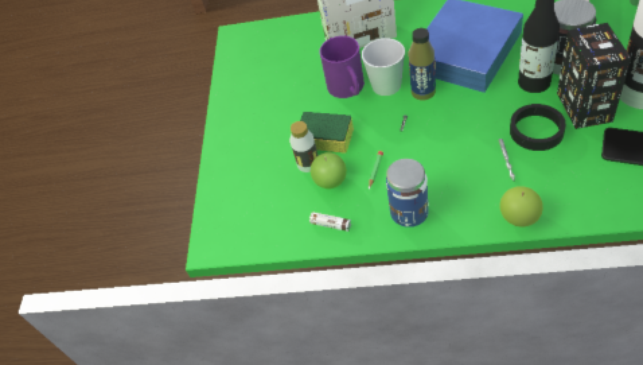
Question: How much is the distance from the sponge at (330,129) to the battery at (330,221)?
[A] 0.19 metres
[B] 0.29 metres
Answer: [A]

Question: Please report the distance between the lens and the sponge at (330,129).
[A] 1.20 metres
[B] 2.19 metres
Answer: [A]

Question: Give the depth of the spot at (248,31) relative to the camera.
[A] 1.48 metres
[B] 2.11 metres
Answer: [A]

